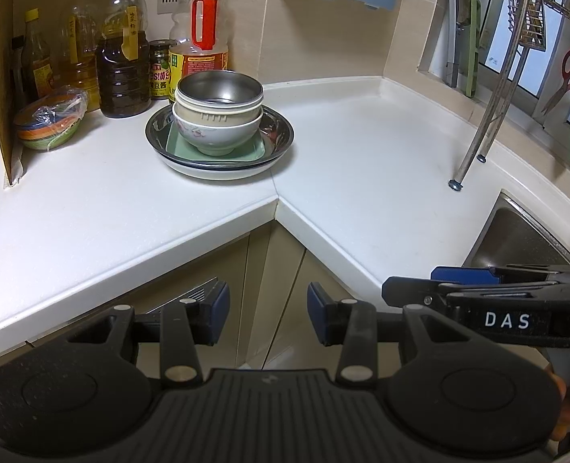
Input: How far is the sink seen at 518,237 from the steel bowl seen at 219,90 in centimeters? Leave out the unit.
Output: 68.7
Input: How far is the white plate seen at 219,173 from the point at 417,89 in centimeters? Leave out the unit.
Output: 66.9
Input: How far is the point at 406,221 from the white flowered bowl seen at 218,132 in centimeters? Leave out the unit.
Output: 28.2
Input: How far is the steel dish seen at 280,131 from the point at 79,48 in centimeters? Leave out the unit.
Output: 44.2
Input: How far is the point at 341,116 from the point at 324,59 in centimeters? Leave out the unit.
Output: 13.8
